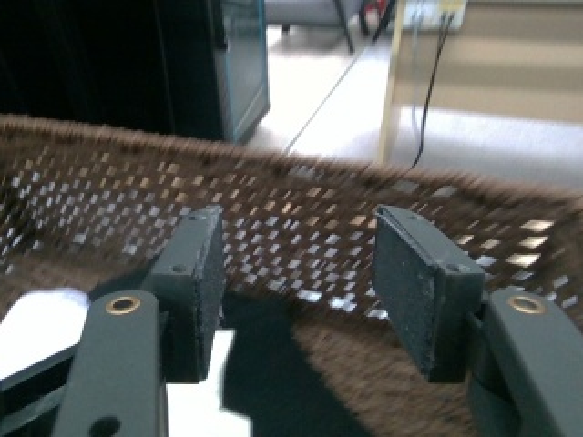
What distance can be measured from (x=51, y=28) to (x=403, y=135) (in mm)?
1254

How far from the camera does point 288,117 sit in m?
2.14

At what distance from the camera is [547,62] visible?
1197mm

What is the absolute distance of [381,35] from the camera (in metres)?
3.26

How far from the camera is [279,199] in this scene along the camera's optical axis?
0.23 metres

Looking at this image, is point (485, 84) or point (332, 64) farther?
point (332, 64)

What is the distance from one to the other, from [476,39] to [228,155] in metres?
1.25

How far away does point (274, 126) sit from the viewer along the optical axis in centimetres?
205.7

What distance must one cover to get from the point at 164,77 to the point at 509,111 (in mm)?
1115

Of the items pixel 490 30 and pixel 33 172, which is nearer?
pixel 33 172

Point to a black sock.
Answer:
(285, 365)

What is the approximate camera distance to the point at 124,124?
142.2 centimetres

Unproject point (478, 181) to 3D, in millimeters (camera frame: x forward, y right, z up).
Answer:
(192, 88, 18)

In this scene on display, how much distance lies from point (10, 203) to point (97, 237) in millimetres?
73

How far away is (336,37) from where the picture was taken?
335.5 centimetres

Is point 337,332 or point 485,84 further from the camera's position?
point 485,84

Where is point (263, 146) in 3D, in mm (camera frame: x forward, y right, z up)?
(1892, -138, 344)

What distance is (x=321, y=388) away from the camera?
22.2 centimetres
